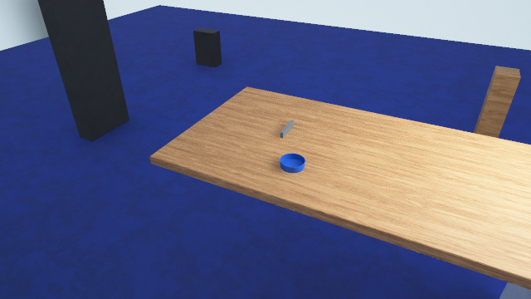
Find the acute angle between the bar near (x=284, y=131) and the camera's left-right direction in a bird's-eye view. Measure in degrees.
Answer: Roughly 65 degrees.
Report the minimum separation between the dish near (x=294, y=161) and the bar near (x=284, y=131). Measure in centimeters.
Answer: Roughly 12.7cm.
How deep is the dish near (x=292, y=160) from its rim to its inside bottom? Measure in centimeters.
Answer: Roughly 1.9cm.
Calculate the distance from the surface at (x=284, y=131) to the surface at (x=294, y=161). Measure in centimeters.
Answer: Roughly 15.4cm.
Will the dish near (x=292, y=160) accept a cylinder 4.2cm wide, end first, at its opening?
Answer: Yes.
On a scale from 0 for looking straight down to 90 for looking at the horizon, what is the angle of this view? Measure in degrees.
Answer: Roughly 58 degrees.
